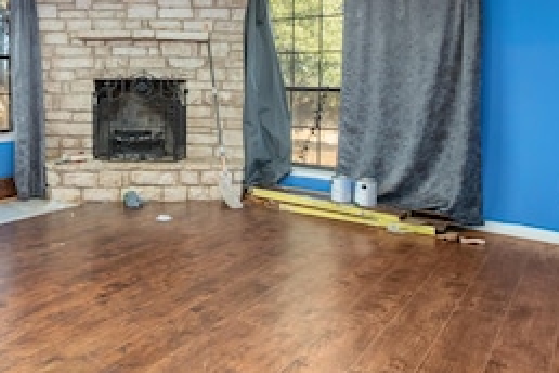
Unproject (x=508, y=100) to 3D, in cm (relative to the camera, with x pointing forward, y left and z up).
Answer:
(465, -161, 71)

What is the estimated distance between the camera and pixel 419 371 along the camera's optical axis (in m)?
2.62

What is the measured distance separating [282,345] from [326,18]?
11.4 ft

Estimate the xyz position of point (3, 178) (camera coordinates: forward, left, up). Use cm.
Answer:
(469, 261, 3)

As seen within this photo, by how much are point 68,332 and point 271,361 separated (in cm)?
92

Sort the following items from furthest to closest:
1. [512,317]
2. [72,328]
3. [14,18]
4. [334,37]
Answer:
[334,37] > [14,18] > [512,317] > [72,328]

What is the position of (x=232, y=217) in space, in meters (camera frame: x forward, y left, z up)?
(4.74, 0.44, -0.24)

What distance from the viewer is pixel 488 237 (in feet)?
15.7

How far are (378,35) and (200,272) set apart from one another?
8.76 feet

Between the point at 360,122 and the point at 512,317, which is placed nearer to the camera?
the point at 512,317

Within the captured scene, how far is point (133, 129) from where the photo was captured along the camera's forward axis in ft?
17.3

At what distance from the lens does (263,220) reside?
474 cm

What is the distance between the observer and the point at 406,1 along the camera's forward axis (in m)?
4.73

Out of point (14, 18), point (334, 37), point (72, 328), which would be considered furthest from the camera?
point (334, 37)

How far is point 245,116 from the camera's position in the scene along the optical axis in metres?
5.42

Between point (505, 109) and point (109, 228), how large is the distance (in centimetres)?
315

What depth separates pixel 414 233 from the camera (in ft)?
15.4

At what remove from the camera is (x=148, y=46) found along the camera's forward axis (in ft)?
16.6

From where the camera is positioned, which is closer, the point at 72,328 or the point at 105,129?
the point at 72,328

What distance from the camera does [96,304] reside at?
2.81 m

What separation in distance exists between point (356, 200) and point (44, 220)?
2647 millimetres

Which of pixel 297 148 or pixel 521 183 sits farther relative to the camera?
pixel 297 148

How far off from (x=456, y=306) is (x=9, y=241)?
2766 millimetres
